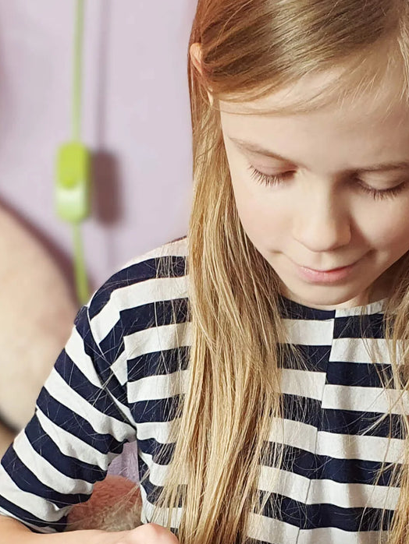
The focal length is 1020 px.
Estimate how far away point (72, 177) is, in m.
0.920
